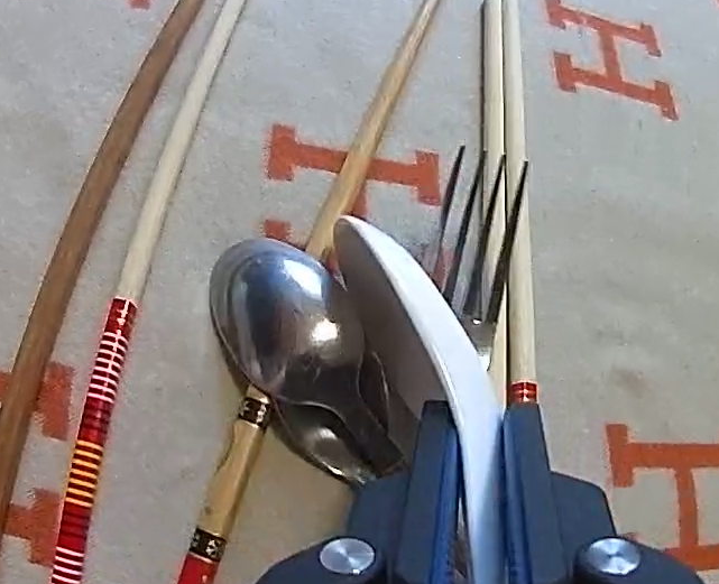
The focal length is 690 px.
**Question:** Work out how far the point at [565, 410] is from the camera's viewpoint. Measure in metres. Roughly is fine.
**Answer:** 0.17 metres

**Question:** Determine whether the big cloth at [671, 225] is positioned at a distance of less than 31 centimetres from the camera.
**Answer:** yes

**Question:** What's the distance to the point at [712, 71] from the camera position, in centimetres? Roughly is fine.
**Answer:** 22 centimetres

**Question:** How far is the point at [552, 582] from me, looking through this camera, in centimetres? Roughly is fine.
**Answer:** 8 centimetres

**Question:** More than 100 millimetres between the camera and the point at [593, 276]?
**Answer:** yes

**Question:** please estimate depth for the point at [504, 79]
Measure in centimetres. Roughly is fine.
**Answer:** 20 centimetres

